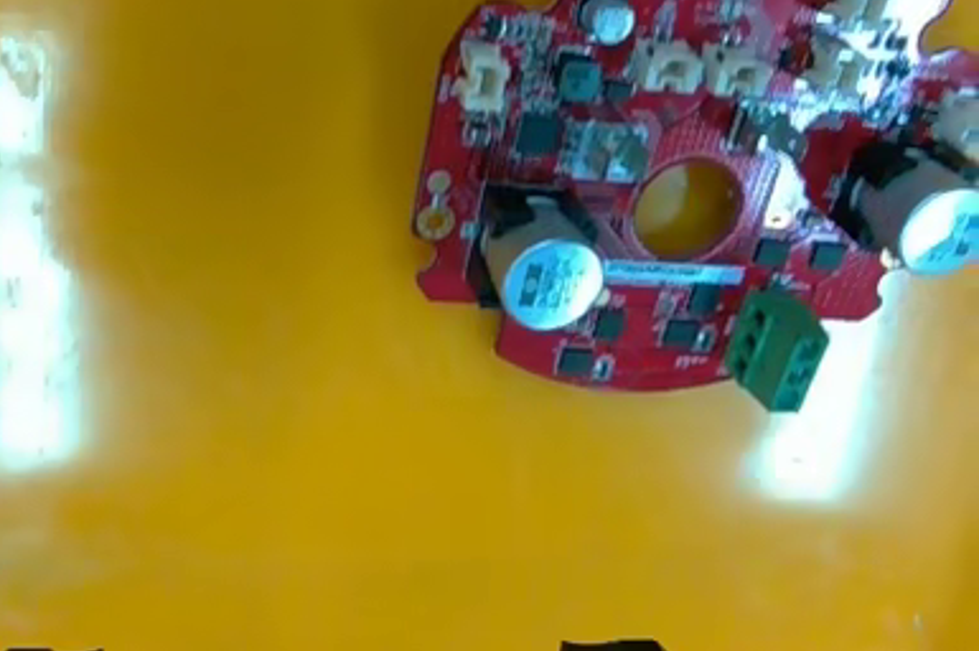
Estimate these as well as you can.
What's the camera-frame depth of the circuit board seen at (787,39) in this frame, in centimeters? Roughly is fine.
Depth: 15 centimeters.
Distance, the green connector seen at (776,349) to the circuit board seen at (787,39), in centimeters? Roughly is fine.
About 5 centimeters, straight-line.
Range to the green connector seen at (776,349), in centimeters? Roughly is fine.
I'd say 17 centimeters.
